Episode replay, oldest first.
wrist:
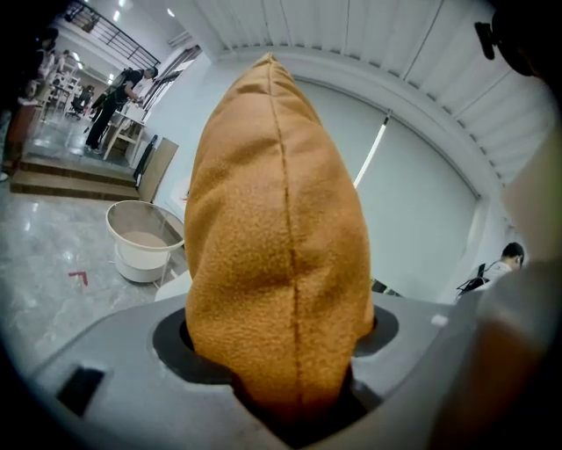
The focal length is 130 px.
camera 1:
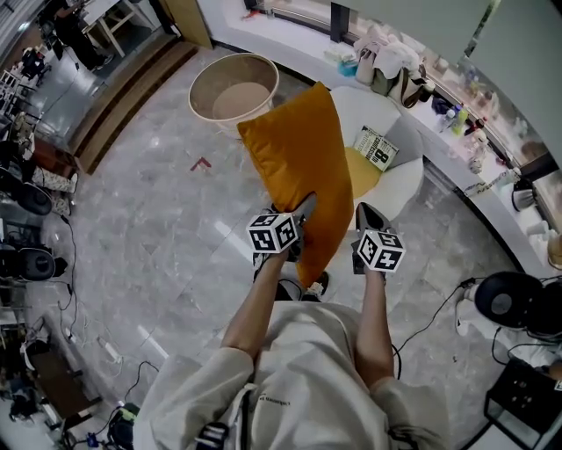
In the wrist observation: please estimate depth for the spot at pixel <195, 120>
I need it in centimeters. around 131.3 cm
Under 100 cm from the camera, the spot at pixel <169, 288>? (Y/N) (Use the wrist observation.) Y
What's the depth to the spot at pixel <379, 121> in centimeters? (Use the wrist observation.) around 106.3 cm
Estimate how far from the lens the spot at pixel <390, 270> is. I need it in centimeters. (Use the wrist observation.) around 105.9 cm
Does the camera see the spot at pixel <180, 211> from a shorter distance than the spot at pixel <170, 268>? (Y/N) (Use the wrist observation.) N
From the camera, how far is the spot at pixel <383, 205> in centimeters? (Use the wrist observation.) around 108.1 cm
